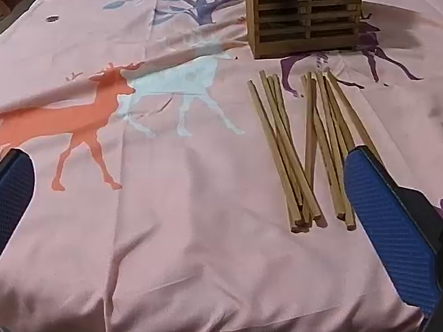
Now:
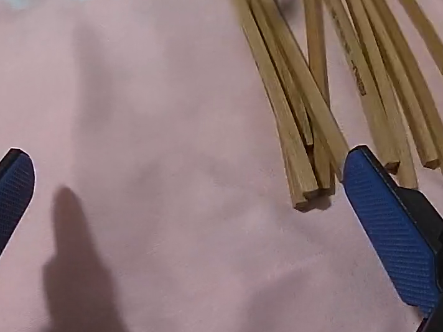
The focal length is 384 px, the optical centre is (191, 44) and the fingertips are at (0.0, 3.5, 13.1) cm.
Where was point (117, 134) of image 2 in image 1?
[208, 198]
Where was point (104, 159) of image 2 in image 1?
[202, 208]
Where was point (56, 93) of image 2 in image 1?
[177, 181]
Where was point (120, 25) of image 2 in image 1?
[209, 151]
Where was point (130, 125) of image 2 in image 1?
[215, 195]
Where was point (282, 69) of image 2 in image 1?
[290, 173]
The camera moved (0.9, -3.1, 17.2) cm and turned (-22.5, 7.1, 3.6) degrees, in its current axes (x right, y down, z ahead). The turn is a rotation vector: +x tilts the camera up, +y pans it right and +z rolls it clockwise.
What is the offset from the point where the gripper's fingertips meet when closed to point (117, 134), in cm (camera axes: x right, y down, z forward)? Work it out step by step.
In image 1: (208, 198)
Lens distortion: too large to triangulate
Depth: about 14.3 cm
Right of the camera: about -2.8 cm
Down from the camera: about 3.5 cm
From the fingertips = (right, down, depth) - fingertips = (-2.8, 3.5, 14.3) - (0.0, 3.5, 13.1) = (-2.8, 0.0, 1.2) cm
Between the fingers? maybe
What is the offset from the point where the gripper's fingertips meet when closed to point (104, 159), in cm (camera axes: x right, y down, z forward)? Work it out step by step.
In image 1: (202, 208)
Lens distortion: too large to triangulate
Depth: about 13.6 cm
Right of the camera: about -3.2 cm
Down from the camera: about 4.3 cm
From the fingertips = (right, down, depth) - fingertips = (-3.2, 4.3, 13.6) - (0.0, 3.5, 13.1) = (-3.2, 0.8, 0.5) cm
Between the fingers? maybe
